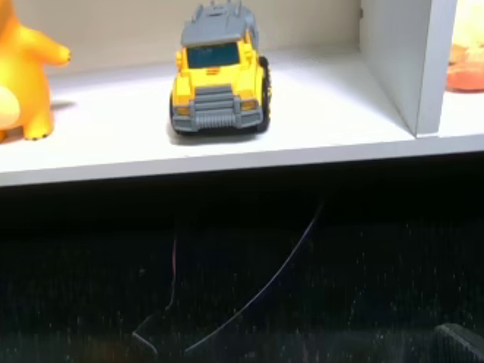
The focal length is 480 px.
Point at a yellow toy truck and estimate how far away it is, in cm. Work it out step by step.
Location: (221, 91)
Opposite edges: (177, 67), (268, 67)
Size in the image = 268 − 177 = 91 px
Physical size ≈ 5.8 cm
Depth = focal length × physical size ÷ size in the image = 480 × 5.8 ÷ 91 = 30.6 cm
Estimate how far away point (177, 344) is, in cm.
29.0
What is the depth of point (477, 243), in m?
0.323
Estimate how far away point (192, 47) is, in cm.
28.9
